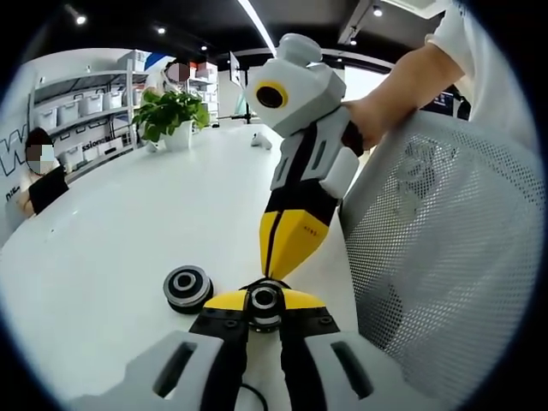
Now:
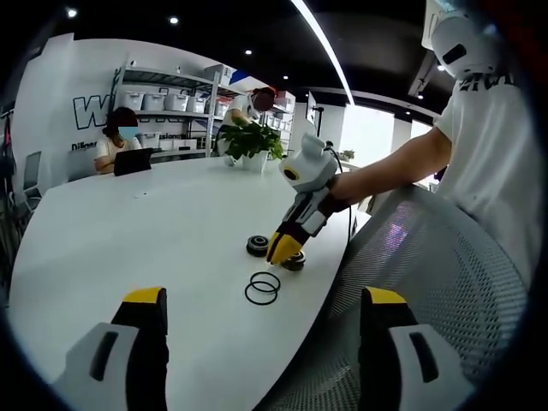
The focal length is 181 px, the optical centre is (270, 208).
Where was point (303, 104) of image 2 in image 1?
[226, 71]
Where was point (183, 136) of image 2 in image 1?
[108, 138]
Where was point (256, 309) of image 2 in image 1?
out of view
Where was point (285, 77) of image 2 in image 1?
[203, 48]
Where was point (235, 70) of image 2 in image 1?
[149, 54]
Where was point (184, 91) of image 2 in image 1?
[99, 90]
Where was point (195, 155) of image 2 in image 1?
[123, 153]
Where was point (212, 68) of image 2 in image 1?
[124, 57]
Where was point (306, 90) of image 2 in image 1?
[227, 56]
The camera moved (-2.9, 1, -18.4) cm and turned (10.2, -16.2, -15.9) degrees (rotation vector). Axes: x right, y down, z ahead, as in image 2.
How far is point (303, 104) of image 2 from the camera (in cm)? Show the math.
In image 1: (226, 71)
Lens distortion: too large to triangulate
Depth ~ 535.1 cm
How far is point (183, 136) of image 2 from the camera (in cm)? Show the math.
In image 1: (108, 138)
Lens distortion: too large to triangulate
Depth ~ 269.9 cm
